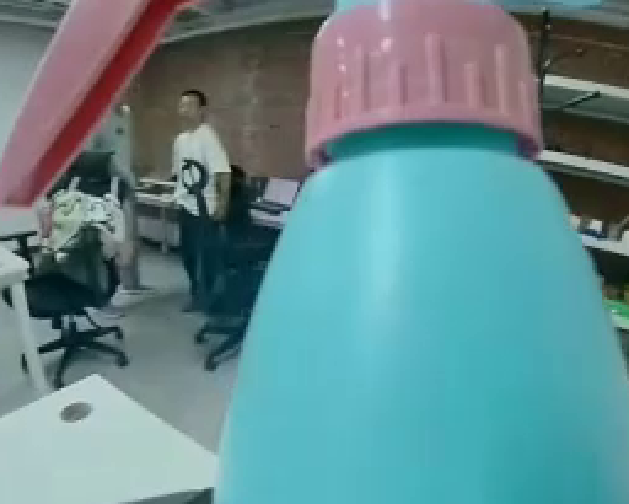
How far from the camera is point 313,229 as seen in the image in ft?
0.213

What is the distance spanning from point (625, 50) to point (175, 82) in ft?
14.481

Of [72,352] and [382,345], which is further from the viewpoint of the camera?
[72,352]

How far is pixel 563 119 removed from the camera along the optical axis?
6.866ft

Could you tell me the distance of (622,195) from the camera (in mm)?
1913

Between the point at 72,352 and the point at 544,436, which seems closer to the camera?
the point at 544,436

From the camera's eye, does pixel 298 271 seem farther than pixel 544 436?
Yes

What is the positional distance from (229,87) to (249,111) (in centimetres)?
40.8

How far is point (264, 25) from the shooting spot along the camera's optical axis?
11.906ft

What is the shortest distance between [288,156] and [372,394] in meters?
3.665

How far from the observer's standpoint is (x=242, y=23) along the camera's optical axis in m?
3.754

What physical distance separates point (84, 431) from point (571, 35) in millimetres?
3149

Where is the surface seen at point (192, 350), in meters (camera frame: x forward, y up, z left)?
(2.503, -0.650, 0.847)

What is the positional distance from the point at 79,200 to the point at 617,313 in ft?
10.651

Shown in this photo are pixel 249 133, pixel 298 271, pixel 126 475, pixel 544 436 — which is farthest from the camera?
pixel 249 133

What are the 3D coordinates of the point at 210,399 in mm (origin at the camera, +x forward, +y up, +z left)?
(2022, -814, 616)

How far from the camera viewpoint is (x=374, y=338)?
0.050 meters

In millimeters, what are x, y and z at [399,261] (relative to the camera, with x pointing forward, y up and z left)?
(53, -1, -12)

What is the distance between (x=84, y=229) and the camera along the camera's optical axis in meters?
1.965

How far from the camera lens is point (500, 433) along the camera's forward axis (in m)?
0.040

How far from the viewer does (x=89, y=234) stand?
1.993m

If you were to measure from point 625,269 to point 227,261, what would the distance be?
8.716 ft

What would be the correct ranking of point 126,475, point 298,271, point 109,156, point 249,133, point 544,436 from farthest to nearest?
point 249,133, point 109,156, point 126,475, point 298,271, point 544,436
